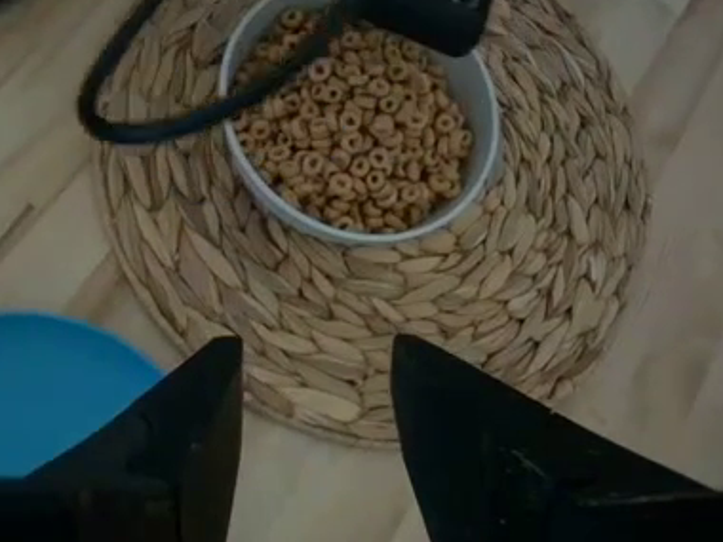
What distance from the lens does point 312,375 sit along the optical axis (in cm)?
35.8

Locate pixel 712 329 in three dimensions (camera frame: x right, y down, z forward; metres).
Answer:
(0.245, 0.041, 0.475)

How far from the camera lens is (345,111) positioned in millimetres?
337

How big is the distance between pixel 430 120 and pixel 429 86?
21 millimetres

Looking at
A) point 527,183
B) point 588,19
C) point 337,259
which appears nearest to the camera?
point 337,259

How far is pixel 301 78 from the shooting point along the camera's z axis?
33.5 centimetres

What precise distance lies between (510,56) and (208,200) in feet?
0.797

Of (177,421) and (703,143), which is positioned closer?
(177,421)

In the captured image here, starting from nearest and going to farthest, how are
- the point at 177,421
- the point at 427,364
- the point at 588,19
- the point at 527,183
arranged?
the point at 177,421 → the point at 427,364 → the point at 527,183 → the point at 588,19

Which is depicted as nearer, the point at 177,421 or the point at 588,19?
the point at 177,421

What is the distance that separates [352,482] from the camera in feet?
1.199

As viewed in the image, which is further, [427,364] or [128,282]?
[128,282]

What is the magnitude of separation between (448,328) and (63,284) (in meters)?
0.231

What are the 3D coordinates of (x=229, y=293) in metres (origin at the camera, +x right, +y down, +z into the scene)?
(-0.077, 0.013, 0.350)

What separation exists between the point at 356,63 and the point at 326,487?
0.243m

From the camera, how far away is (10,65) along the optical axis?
33.8 cm

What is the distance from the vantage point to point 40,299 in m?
0.321

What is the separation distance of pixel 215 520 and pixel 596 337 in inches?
15.45

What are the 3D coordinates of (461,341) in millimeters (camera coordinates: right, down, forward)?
(60, 43, 395)

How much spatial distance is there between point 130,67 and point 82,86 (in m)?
0.032

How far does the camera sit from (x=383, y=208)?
33.5 centimetres

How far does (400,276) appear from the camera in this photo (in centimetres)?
38.9

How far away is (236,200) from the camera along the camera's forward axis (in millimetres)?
363
